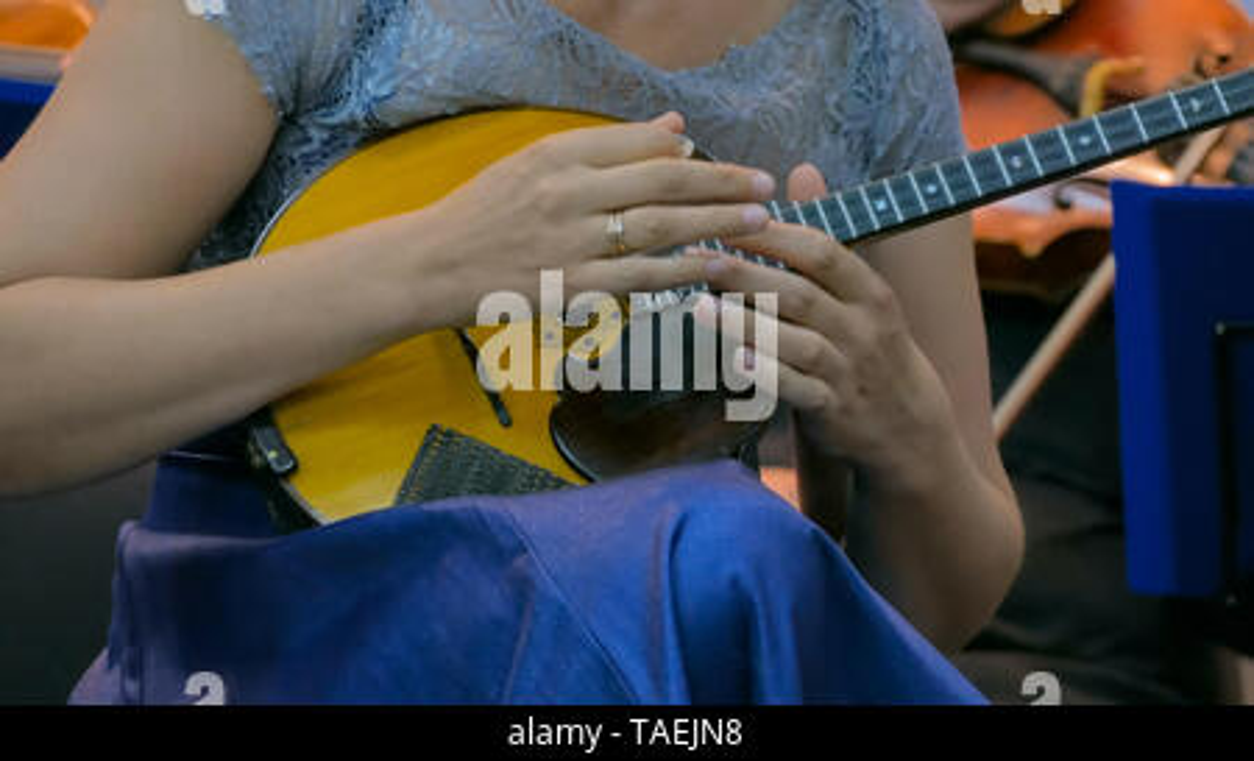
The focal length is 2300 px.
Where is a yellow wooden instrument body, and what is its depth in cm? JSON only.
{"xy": [422, 369], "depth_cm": 113.1}
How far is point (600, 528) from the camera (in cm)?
92.2
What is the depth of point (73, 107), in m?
1.081
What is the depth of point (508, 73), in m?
1.184
